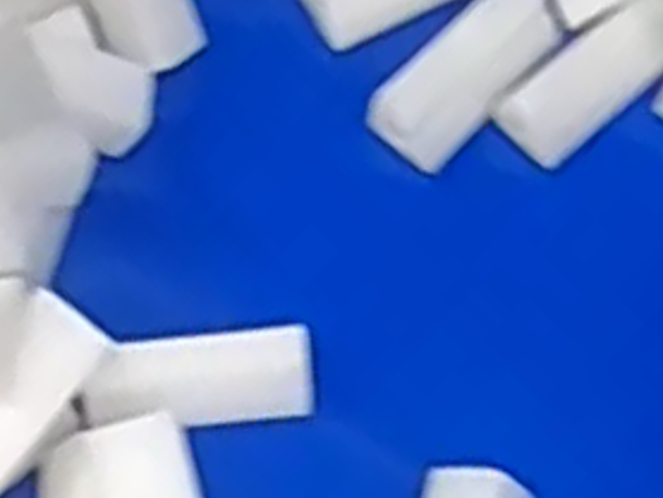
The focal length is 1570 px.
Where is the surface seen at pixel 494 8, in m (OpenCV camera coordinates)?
(0.036, -0.053, 0.345)

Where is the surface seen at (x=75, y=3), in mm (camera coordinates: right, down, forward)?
(-56, -53, 337)

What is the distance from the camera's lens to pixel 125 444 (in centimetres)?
29.5

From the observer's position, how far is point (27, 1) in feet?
1.079

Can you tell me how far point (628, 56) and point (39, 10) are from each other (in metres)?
0.129

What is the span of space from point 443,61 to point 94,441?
0.112m

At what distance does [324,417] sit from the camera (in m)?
0.328

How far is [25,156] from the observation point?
0.299 meters

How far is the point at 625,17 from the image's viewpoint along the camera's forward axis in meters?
0.346

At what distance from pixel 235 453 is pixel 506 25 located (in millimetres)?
111

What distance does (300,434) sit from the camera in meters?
0.324

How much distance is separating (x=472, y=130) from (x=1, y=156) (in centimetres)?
10.6

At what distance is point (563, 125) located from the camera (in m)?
0.343

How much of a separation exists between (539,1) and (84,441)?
140mm

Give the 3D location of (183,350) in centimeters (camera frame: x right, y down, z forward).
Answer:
(-3.0, 2.0, 31.1)

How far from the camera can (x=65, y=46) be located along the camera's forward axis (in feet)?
1.099

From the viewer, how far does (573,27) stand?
34.9cm
